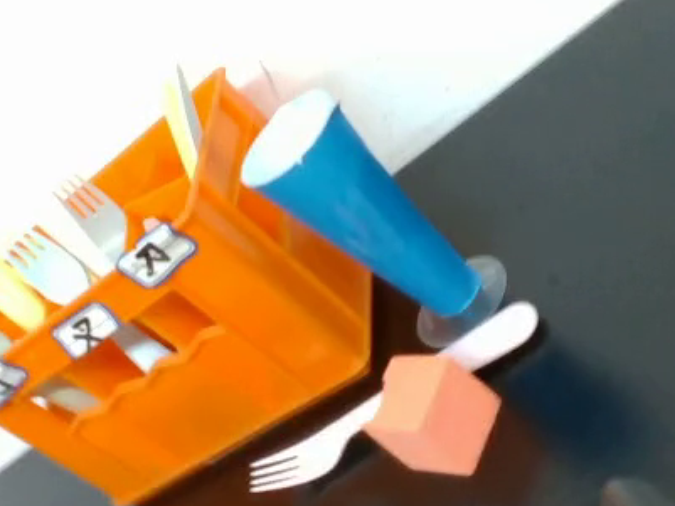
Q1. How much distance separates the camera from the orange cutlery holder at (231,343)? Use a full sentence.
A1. From where the picture was taken, the orange cutlery holder at (231,343) is about 0.375 meters away.

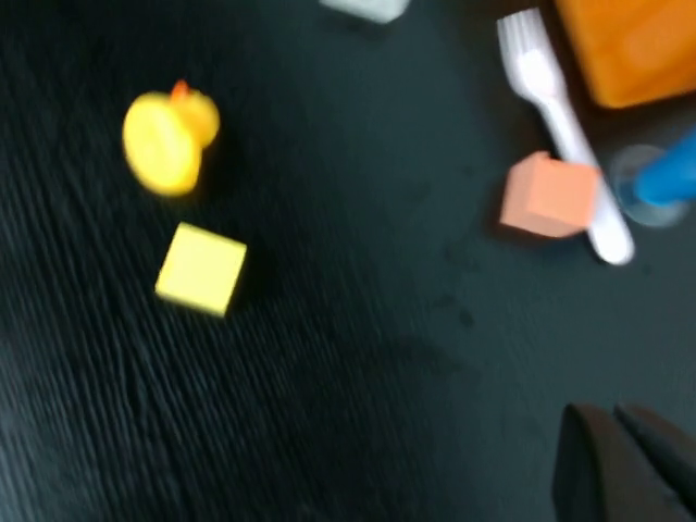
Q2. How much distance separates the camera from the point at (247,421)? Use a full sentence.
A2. From where the picture was taken, the point at (247,421) is about 0.318 meters away.

